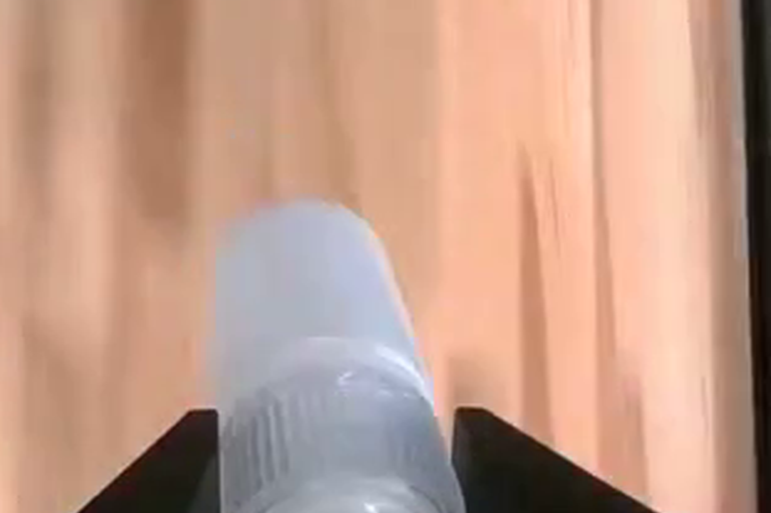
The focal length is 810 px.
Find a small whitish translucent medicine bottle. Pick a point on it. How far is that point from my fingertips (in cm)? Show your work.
Where the fingertips would meet: pixel (349, 443), depth ≈ 10.9 cm
Small whitish translucent medicine bottle: pixel (340, 489), depth ≈ 9.2 cm
Forward = object depth - fingertip depth = 9.2 - 10.9 = -1.7 cm
Right of the fingertips ≈ -0.3 cm
Down from the fingertips ≈ 0.2 cm
Total distance = √(forward² + right² + down²) = √((-1.7)² + (-0.3)² + 0.2²) = 1.7 cm
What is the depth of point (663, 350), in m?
0.454
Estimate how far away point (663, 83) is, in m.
0.469
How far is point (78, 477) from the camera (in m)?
0.402
